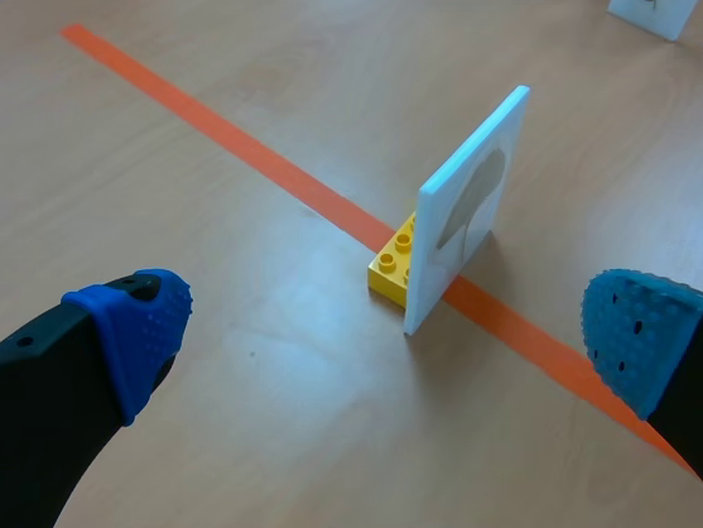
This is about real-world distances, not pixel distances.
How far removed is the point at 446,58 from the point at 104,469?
339 millimetres

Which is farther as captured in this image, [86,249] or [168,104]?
[168,104]

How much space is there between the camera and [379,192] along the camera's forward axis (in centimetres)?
30.3

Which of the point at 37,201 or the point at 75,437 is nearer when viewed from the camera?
the point at 75,437

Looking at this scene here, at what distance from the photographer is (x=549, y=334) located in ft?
0.825

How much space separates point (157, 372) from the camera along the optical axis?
0.322ft

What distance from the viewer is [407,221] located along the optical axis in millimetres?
267

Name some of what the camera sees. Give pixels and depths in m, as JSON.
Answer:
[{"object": "small yellow brick", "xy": [394, 259], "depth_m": 0.253}]

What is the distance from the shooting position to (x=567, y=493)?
0.698 ft

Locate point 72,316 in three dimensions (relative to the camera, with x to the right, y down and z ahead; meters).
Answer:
(-0.046, 0.009, 0.080)

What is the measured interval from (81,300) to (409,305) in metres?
0.169

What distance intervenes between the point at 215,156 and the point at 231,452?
0.618ft

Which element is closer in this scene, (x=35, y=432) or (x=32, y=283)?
(x=35, y=432)

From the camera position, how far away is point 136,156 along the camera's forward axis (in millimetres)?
327

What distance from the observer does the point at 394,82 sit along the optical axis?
0.355 m

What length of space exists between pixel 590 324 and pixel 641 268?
0.195m

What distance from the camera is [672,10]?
1.220ft

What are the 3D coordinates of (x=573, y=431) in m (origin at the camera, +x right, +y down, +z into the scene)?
(0.102, 0.077, 0.226)
